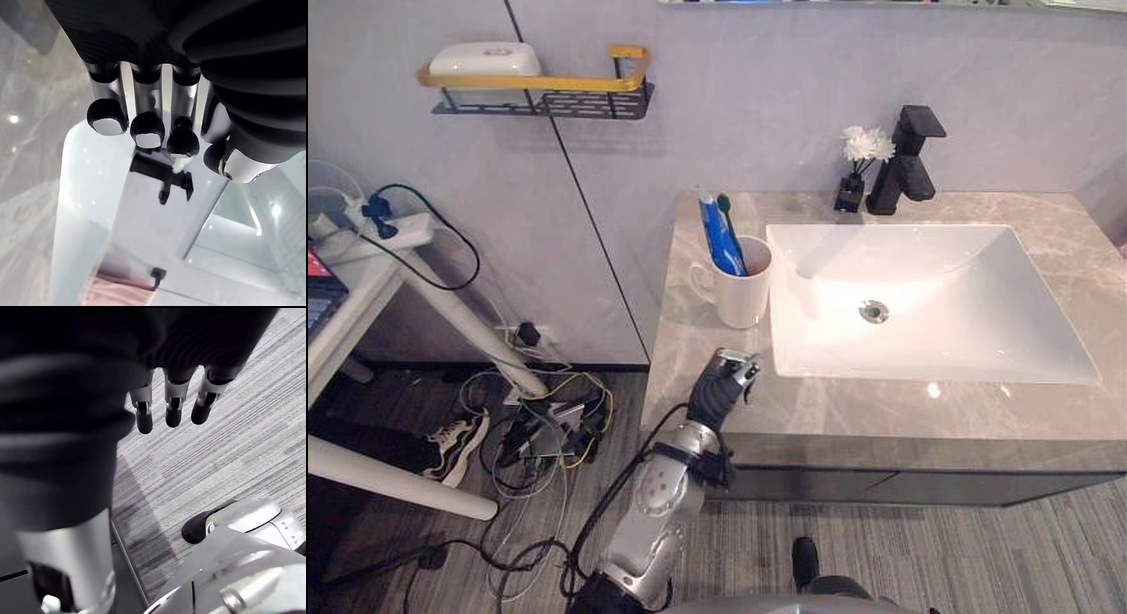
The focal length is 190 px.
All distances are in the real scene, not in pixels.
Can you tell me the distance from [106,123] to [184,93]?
46 millimetres

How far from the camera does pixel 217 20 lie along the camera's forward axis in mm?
49

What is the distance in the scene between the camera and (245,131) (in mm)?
61

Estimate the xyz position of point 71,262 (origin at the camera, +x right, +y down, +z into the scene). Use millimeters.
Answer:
(-181, 244, 433)

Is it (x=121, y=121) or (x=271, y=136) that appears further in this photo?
(x=121, y=121)

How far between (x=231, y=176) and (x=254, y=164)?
0.066 ft

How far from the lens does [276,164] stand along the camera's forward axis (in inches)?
2.79

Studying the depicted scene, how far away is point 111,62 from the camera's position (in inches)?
3.34

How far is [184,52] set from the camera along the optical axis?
0.205 ft

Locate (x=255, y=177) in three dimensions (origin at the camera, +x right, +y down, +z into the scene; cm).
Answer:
(4.9, 1.2, 8.8)

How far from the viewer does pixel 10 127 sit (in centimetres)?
7.9

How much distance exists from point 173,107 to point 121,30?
0.212ft

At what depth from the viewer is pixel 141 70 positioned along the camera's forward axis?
0.09 m

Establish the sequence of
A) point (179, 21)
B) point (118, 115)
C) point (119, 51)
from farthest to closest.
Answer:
point (118, 115) → point (119, 51) → point (179, 21)

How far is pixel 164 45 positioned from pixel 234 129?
39 millimetres

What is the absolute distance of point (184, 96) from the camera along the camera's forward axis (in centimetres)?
11.1

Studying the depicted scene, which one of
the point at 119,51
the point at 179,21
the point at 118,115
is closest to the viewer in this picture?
the point at 179,21

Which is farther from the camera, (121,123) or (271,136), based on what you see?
(121,123)

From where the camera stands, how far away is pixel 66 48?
0.10 meters

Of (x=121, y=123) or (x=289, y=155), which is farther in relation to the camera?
(x=121, y=123)

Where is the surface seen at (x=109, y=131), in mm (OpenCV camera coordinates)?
(-24, -12, 108)
